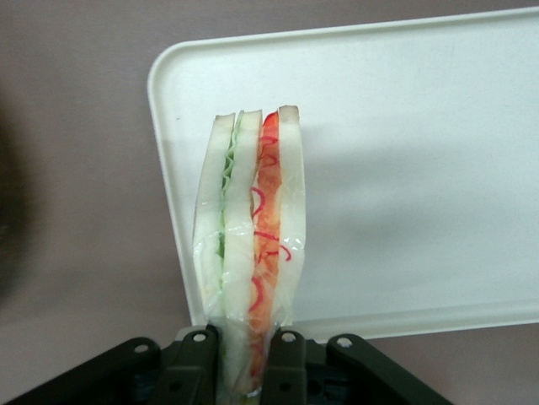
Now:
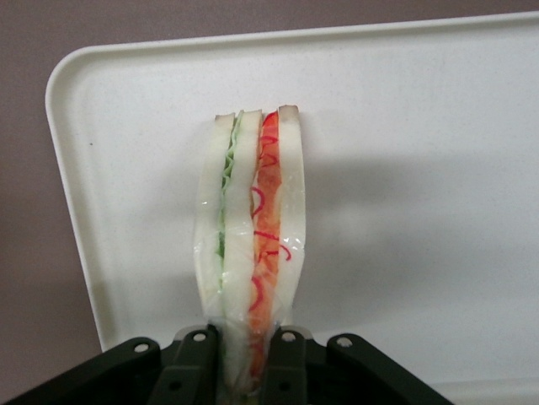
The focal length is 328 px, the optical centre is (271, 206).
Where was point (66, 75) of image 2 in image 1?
[163, 64]
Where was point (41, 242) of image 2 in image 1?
[135, 199]
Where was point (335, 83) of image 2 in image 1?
[369, 67]
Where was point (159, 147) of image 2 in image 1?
hidden
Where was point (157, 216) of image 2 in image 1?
hidden
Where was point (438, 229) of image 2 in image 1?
[447, 181]
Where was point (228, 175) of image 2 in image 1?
moved
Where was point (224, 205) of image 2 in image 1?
moved
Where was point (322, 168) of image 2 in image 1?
[358, 134]
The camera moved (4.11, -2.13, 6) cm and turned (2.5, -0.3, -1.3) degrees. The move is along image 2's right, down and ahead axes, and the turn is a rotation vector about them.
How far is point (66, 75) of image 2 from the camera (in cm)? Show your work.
Same point in image 1: (163, 64)
Lens distortion: small
Corrected for the turn = (163, 64) rotated by (-2.5, 0.3, 1.3) degrees = (170, 79)
Shift in x = 170 - 66 = 104 px
Pixels from centre = 170 - 271 = -101 px
Depth = (focal length · move right - pixels from centre · move ahead) / shift = (328 · 4.11 - (-101) · 6) / 104 = (1348.08 - (-606)) / 104 = 1954.08 / 104 = 18.8 cm
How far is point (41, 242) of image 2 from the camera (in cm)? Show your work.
Same point in image 1: (135, 199)
Lens distortion: small
Corrected for the turn = (135, 199) rotated by (-2.5, 0.3, 1.3) degrees = (137, 210)
Shift in x = 137 - 41 = 96 px
Pixels from centre = 137 - 271 = -134 px
Depth = (focal length · move right - pixels from centre · move ahead) / shift = (328 · 4.11 - (-134) · 6) / 96 = (1348.08 - (-804)) / 96 = 2152.08 / 96 = 22.4 cm
